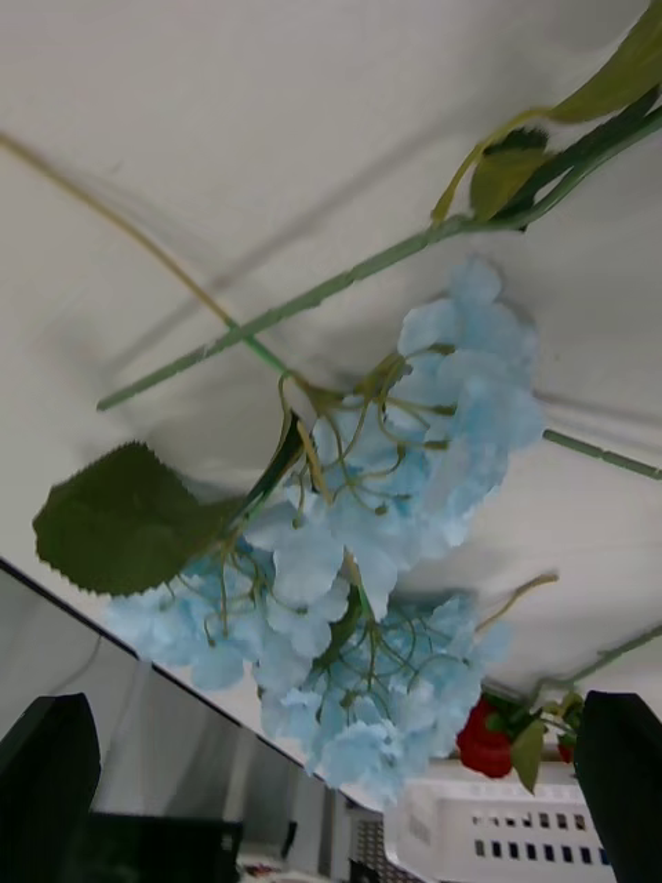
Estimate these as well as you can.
Under the rule 'ignore the green stem at pixel (254, 329) unless it is the nearer of it and the red bloom at pixel (476, 747) to the lens', is the green stem at pixel (254, 329) ignored?

no

Looking from the camera, on which side of the leaf at pixel (527, 752) would you fail to find the green stem at pixel (254, 329), left or right?

right

If you trim the photo inward from its right edge, which gets cut off first, the leaf at pixel (527, 752) or the green stem at pixel (254, 329)?

the leaf

With view-space z negative in front of the camera, would the green stem at pixel (254, 329) or the red bloom at pixel (476, 747) have a z of smaller magnitude? Answer the green stem at pixel (254, 329) or the red bloom at pixel (476, 747).

the green stem

Measuring sideways from the red bloom at pixel (476, 747), which edge of the frame, right or left, could a ruler reach in the shortest distance?

right

A puck slides from the red bloom at pixel (476, 747) horizontally toward the right border of the image. Will it go over the image's central vertical line?

no

